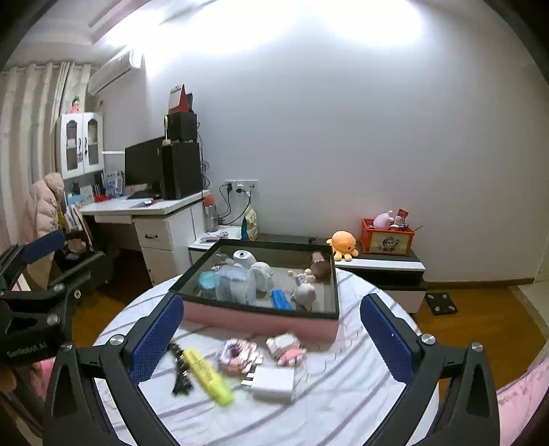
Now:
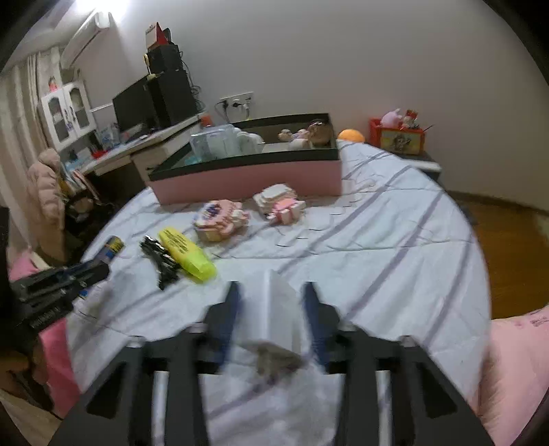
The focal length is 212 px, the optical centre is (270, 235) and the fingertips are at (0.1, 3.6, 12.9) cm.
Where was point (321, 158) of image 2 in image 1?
[323, 318]
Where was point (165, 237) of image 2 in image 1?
[190, 360]
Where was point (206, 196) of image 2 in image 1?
[223, 324]
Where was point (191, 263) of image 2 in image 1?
[216, 392]
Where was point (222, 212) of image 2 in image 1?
[242, 354]
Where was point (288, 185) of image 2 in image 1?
[294, 334]
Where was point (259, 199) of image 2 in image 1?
[271, 346]
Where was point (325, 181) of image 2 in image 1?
[324, 333]
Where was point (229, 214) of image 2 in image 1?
[247, 357]
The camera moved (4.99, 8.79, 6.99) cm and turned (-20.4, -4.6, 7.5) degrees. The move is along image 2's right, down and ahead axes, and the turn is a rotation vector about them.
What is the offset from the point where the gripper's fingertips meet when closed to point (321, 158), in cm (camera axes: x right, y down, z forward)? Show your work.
Match in image 1: (323, 318)
Lens distortion: too large to triangulate
Estimated depth: about 21.7 cm
Right of the camera: about 5.6 cm
Down from the camera: about -8.5 cm
From the fingertips = (right, down, depth) - fingertips = (5.6, -8.5, 21.7) - (0.1, 3.6, 12.9) = (5.5, -12.1, 8.8) cm
Would closing now pinch that exact spot? no
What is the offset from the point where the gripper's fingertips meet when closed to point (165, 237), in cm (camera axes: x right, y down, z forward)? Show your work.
Match in image 1: (190, 360)
Lens distortion: large, but it mostly cancels out here
Without the rotation = (190, 360) rotated by (20.4, 4.6, -7.5) degrees = (228, 278)
Disparity in x = 228 - 165 = 63 px
Pixels from centre = 228 - 270 = -42 px
Depth = (focal length * move right - pixels from centre * move ahead) / disparity = (212 * 4.99 - (-42) * 6.99) / 63 = (1057.88 - (-293.58)) / 63 = 1351.46 / 63 = 21.5 cm
Right of the camera: about -11.7 cm
Down from the camera: about 0.3 cm
From the fingertips = (right, down, depth) - fingertips = (-11.7, 0.3, 21.5) - (0.1, 3.6, 12.9) = (-11.8, -3.3, 8.6) cm
Would closing now pinch that exact spot? no
